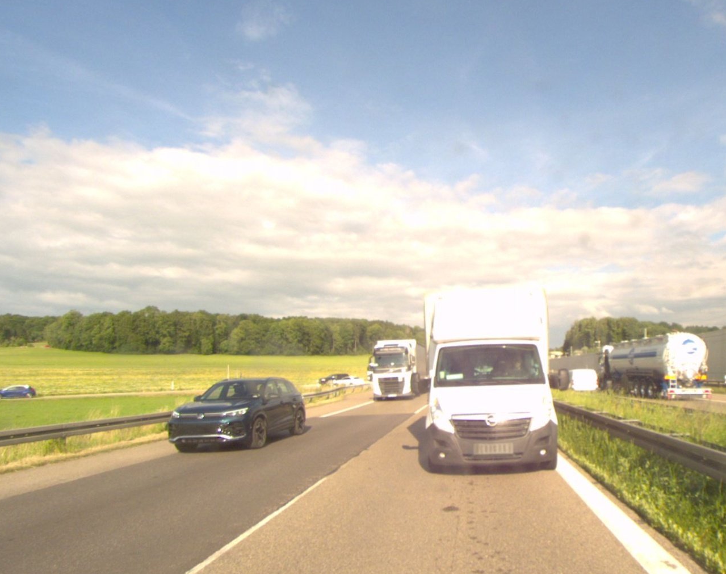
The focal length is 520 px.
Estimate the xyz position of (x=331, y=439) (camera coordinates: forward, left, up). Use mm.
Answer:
(14225, 789, -4163)

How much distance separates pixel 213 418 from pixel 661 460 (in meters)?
8.95

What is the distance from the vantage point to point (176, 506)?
726 centimetres

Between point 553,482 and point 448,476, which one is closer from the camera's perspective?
point 553,482

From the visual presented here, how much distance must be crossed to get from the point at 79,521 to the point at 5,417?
45.6m

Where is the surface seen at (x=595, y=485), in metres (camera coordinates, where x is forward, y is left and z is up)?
(6.48, -3.28, -2.74)

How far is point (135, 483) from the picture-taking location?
9.39m

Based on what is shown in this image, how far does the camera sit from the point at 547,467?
733cm

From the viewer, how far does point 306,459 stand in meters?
10.6

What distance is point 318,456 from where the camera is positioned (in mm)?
10951

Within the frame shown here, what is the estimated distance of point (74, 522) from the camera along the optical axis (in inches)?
271

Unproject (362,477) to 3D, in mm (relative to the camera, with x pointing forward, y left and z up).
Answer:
(8365, -12, -3131)

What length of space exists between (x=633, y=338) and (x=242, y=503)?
33338mm

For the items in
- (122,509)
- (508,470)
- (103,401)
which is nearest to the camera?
(122,509)

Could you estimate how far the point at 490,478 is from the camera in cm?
761

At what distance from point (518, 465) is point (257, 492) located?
12.7 ft

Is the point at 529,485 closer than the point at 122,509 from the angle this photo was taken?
Yes

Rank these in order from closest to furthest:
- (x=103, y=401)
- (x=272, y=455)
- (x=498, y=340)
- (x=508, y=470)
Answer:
(x=508, y=470) < (x=498, y=340) < (x=272, y=455) < (x=103, y=401)

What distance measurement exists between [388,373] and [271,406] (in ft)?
64.6

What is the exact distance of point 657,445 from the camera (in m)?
5.88

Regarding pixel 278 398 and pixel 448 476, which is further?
pixel 278 398

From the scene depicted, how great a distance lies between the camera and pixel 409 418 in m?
18.8

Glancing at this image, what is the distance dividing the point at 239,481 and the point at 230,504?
5.73 ft
